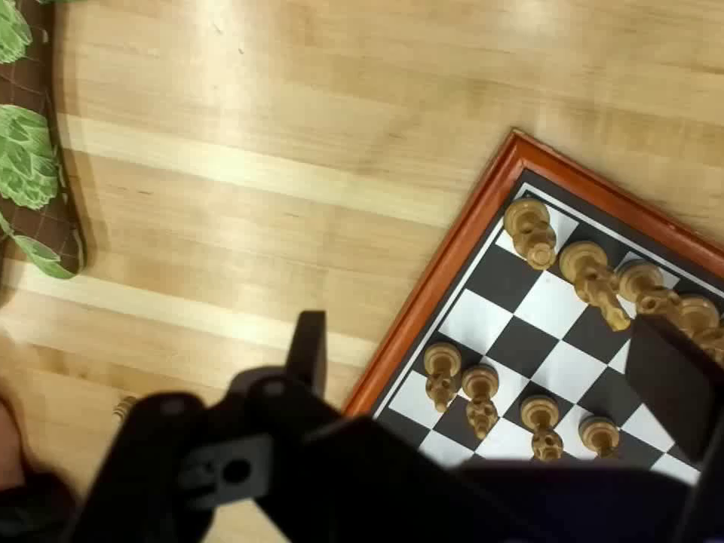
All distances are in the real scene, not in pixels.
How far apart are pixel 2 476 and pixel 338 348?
0.353 m

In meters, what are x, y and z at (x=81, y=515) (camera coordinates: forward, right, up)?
(0.082, -0.041, -0.036)

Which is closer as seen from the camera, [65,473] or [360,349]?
[360,349]

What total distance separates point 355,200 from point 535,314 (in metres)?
0.155

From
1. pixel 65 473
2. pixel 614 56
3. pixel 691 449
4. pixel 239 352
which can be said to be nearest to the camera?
pixel 691 449

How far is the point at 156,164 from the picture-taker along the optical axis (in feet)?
1.411

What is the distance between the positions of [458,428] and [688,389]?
32.5cm

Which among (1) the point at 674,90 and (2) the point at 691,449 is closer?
(2) the point at 691,449

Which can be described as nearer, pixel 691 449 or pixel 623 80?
pixel 691 449

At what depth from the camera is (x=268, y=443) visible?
0.108m

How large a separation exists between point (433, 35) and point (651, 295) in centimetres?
21.5

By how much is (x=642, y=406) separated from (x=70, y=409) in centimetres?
50.2

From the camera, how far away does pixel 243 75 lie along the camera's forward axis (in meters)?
0.395

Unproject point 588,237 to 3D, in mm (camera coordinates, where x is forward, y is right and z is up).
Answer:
(369, 153, 23)

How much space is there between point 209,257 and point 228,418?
35.2 cm

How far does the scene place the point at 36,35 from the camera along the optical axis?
0.400 metres

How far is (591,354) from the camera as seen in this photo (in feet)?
1.300

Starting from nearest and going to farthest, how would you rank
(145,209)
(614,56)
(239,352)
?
(614,56) → (145,209) → (239,352)

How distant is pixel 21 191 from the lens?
434 mm

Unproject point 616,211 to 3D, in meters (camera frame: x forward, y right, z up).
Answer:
(0.363, 0.169, 0.040)

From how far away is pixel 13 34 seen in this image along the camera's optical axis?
398mm

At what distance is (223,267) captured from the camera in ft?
1.473

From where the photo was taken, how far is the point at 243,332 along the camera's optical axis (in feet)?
1.532
